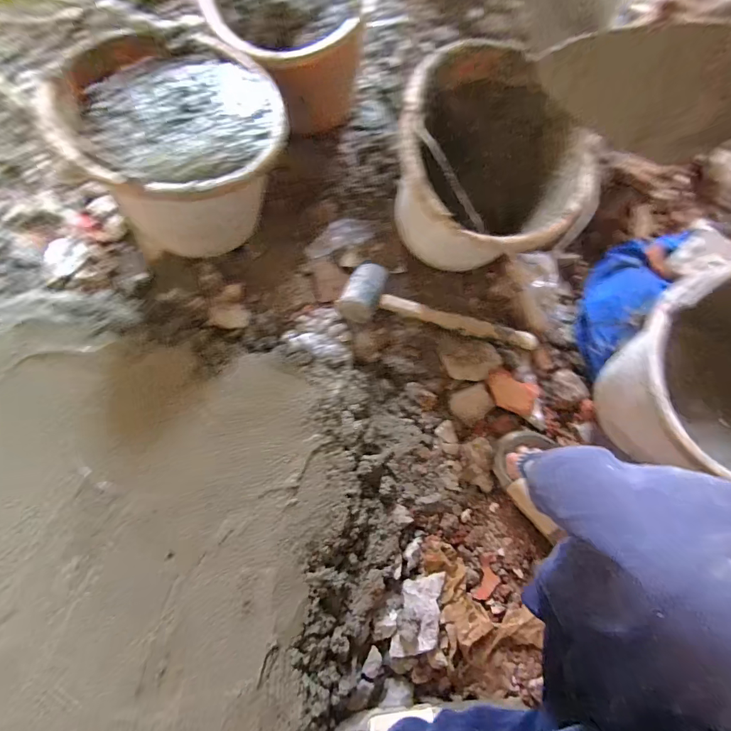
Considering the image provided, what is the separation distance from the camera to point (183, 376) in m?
0.553

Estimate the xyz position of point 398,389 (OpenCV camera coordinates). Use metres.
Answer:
(0.055, 0.039, 0.632)

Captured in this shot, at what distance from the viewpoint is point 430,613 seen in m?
0.526

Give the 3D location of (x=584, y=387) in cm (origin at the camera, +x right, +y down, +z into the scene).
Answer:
(35.8, 3.5, 62.3)

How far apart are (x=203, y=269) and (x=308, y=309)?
0.612 feet

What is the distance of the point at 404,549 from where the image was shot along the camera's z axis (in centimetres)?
56.7

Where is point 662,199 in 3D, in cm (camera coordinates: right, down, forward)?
(51.3, -28.6, 65.6)

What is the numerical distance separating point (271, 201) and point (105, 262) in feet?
1.000

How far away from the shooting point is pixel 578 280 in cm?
66.8

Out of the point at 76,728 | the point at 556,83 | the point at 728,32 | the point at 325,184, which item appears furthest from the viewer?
the point at 325,184

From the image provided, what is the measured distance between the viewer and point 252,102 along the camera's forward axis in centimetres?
49.7

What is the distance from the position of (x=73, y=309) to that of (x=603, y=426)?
848 millimetres

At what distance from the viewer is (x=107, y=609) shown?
1.588 feet

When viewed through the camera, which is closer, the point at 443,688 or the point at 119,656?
the point at 119,656

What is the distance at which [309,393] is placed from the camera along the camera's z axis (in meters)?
0.557

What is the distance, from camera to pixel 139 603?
48.9 centimetres

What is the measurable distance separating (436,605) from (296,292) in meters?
0.524

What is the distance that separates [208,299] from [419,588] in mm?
552

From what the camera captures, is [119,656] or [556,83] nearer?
[556,83]

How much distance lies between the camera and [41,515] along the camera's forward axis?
19.99 inches

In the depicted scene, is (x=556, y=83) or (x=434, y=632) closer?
(x=556, y=83)

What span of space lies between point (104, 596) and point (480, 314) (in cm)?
67.5

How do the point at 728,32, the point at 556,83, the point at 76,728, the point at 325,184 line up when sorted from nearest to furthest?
the point at 728,32 < the point at 556,83 < the point at 76,728 < the point at 325,184
